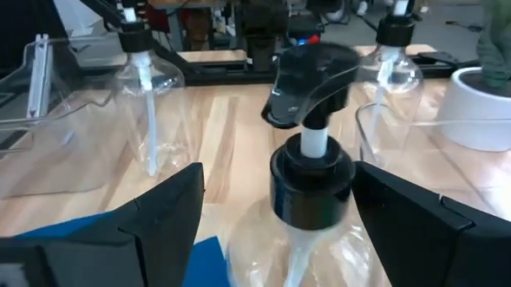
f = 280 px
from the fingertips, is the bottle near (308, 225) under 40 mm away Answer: Yes.
